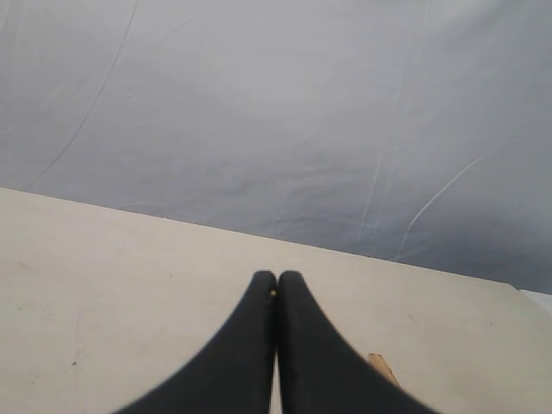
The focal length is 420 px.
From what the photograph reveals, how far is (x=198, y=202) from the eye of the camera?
88.1cm

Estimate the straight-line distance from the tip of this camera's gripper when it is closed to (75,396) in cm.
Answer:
31.0

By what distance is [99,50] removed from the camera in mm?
740

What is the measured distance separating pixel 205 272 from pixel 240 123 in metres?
0.36

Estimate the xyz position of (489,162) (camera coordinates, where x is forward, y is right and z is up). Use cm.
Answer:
(104.7, 52.6, 6.2)

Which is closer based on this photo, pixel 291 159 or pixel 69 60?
pixel 69 60

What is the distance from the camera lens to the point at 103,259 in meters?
0.53

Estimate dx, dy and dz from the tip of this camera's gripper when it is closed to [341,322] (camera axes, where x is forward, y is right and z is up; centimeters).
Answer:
(47.5, 9.3, -15.6)

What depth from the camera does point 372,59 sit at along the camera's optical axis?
2.927 feet

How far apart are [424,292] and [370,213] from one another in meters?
0.25

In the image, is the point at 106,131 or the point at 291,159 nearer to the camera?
the point at 106,131

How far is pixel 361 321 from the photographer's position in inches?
24.28

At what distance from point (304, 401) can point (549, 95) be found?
1.19 meters

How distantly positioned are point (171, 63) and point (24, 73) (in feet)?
0.79

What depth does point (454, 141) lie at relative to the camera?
3.303ft

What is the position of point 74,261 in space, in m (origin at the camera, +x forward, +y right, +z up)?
(0.509, -0.237, -0.088)

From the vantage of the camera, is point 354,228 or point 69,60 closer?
point 69,60

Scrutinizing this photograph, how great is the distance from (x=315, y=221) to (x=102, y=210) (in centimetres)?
48.1

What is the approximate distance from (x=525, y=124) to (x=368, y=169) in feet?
1.34

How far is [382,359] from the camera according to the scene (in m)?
0.54

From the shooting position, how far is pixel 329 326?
0.280 feet

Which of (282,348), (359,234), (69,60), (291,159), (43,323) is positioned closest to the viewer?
(282,348)

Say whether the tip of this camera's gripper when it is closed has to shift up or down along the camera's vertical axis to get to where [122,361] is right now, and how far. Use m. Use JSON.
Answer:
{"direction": "down", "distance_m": 0.129}

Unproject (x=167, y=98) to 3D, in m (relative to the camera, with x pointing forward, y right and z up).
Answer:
(0.797, -0.200, 0.167)

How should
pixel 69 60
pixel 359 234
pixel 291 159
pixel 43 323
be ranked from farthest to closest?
pixel 359 234, pixel 291 159, pixel 69 60, pixel 43 323

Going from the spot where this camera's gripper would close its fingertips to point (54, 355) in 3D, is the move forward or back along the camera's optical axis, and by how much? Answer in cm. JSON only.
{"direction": "forward", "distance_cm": 25.5}

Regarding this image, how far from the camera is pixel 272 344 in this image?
0.09 m
